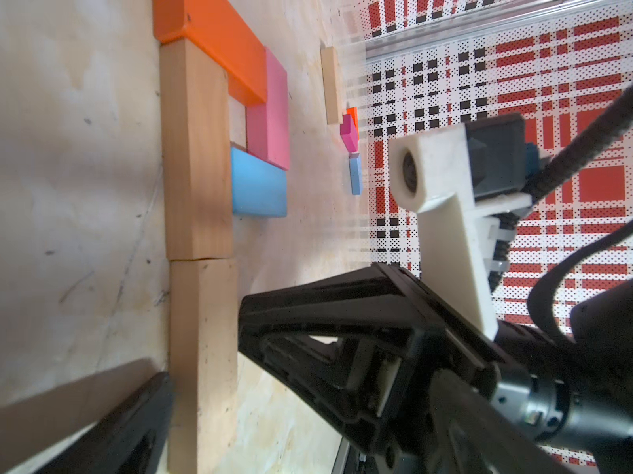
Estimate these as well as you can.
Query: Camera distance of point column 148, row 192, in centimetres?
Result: Estimated at 9.0 centimetres.
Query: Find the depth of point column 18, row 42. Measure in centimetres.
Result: Looks like 5.8 centimetres.
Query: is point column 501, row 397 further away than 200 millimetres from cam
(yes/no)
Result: No.
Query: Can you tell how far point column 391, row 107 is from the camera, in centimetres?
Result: Approximately 72.3 centimetres.
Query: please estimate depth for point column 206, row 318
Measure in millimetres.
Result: Estimated at 97 millimetres.
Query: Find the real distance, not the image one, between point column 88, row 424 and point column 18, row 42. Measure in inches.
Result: roughly 3.7 inches
